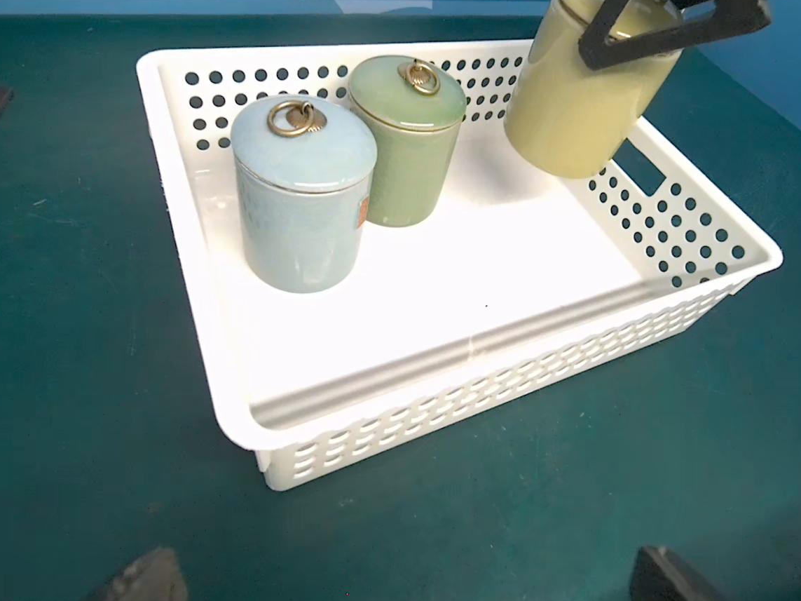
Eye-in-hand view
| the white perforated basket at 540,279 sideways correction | 0.10 meters to the right |
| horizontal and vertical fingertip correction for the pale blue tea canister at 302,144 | 0.05 meters to the left; 0.04 meters up |
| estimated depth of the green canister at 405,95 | 0.29 meters |
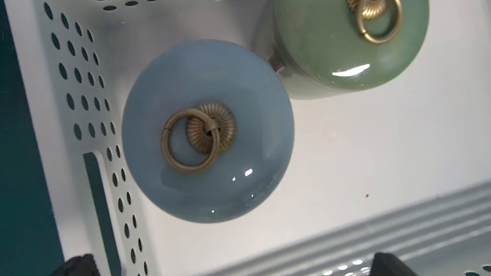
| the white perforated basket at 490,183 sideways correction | 0.21 meters to the right |
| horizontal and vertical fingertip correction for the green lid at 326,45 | 0.04 meters to the right; 0.05 meters up |
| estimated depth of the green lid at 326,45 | 0.13 meters |
